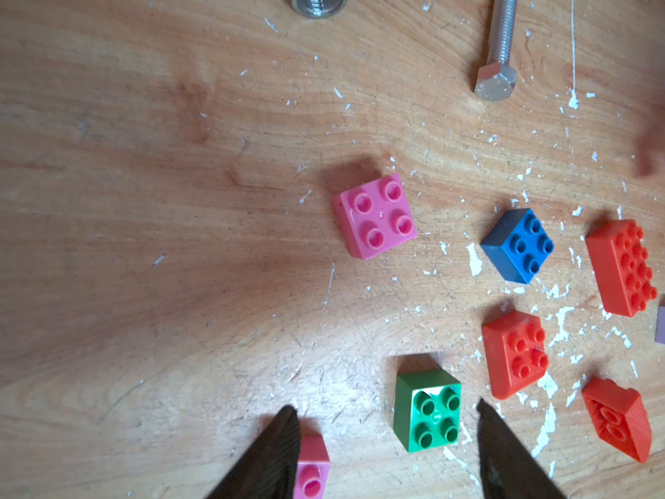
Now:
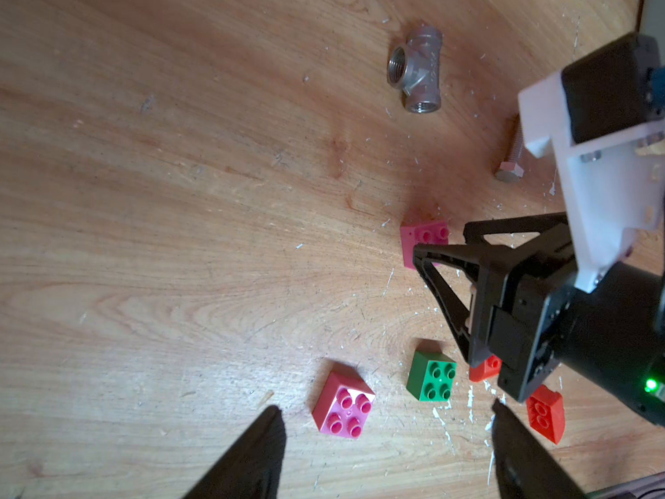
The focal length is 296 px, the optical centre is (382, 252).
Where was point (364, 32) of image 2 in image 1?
out of view
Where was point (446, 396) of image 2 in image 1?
[451, 436]
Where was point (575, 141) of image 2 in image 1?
moved
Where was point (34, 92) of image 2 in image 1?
out of view
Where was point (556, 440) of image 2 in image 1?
[642, 458]
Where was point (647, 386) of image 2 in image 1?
moved
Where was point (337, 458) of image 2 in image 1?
out of view
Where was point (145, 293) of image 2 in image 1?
out of view
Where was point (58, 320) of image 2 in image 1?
out of view
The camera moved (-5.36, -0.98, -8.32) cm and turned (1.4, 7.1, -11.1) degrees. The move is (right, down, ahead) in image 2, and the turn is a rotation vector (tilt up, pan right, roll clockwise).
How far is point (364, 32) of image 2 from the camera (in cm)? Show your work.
Match in image 1: out of view, so can't triangulate
Estimated depth ~ 20.2 cm
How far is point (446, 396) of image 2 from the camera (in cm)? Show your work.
Match in image 1: (451, 436)
Lens distortion: small, but non-square pixels can throw off triangulation
Estimated depth ~ 24.2 cm
